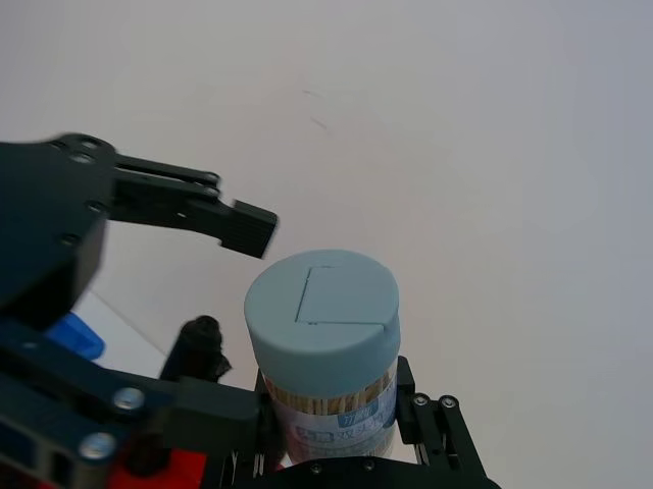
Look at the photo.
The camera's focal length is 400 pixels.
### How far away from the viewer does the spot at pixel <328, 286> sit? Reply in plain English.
Approximately 117 mm.

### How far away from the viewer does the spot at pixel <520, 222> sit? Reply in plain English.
Approximately 361 mm.

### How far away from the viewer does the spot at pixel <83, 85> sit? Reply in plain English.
Approximately 545 mm.

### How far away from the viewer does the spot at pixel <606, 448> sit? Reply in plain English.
Approximately 349 mm.

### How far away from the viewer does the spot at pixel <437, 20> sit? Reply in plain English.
Approximately 374 mm.

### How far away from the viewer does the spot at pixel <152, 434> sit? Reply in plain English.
Approximately 85 mm.

